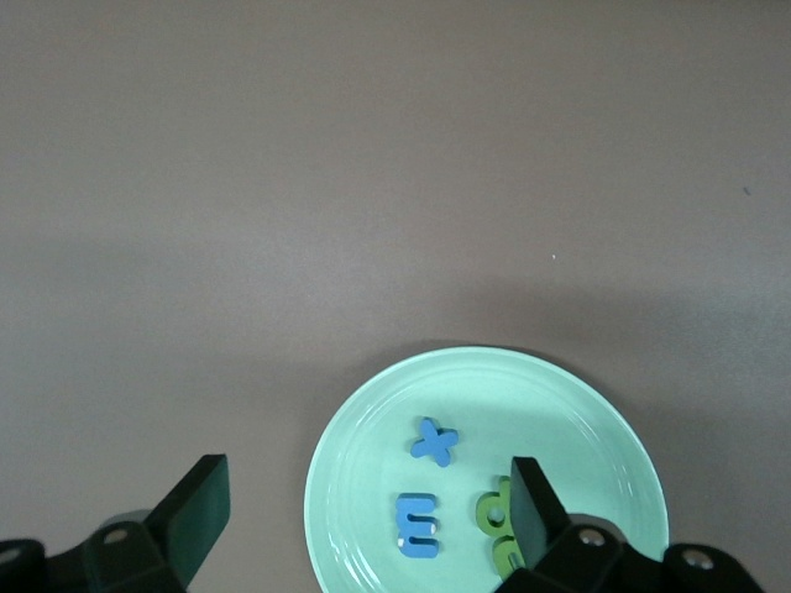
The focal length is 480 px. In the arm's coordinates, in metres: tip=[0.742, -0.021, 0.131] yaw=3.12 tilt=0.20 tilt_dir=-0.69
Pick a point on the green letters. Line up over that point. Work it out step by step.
Green letters: at (497, 509)
Spot straight below the gripper: (415, 410)
Gap right in the image: about 0.047 m
Gap up in the image: about -0.060 m
Image right, in the arm's axes = (cos(yaw), sin(yaw)) = (cos(3.12), sin(3.12)) = (-1.000, 0.022)
Image up, in the arm's axes = (-sin(yaw), cos(yaw)) = (-0.022, -1.000)
Move = gap right * image right + gap up * image up = 0.047 * (-1.000, 0.022) + (-0.060) * (-0.022, -1.000) = (-0.046, 0.061) m
Goal = tip + move = (0.742, -0.021) + (-0.046, 0.061) = (0.696, 0.040) m
Length of the move = sqrt((-0.046)^2 + 0.061^2) = 0.076 m
Lined up before moving (within 0.02 m)? 0.076 >= 0.02, so no
